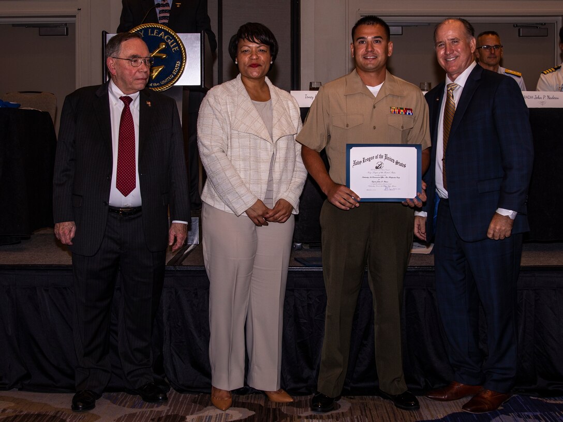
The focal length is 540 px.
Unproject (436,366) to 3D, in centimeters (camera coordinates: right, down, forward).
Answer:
(80, 81, 279)

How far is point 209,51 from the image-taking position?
142 inches

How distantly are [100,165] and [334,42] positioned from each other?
4.91m

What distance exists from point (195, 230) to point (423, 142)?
1794 mm

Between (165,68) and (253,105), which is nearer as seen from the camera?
(253,105)

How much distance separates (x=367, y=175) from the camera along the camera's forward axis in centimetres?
233

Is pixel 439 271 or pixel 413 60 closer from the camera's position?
pixel 439 271

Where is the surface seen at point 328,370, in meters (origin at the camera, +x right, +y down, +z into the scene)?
(0.22, 0.74, 2.51)

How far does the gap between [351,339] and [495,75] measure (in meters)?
1.46

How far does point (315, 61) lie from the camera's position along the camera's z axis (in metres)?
6.70

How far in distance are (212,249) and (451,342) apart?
49.0 inches

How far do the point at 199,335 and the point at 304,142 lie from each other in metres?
1.16

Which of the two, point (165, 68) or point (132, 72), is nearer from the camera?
point (132, 72)

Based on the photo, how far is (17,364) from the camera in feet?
9.23

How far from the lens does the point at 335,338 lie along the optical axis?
2.48 meters

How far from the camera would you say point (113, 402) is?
8.66 ft

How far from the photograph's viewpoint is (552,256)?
345cm

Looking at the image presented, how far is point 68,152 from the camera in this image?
244 centimetres

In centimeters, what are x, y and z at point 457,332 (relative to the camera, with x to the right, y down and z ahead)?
(85, 59, 260)

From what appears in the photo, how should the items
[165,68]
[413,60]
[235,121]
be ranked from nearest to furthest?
[235,121] → [165,68] → [413,60]

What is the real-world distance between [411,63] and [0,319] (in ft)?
21.4

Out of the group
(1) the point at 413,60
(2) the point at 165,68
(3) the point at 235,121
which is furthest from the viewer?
(1) the point at 413,60

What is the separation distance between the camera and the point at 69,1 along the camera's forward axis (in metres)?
6.84
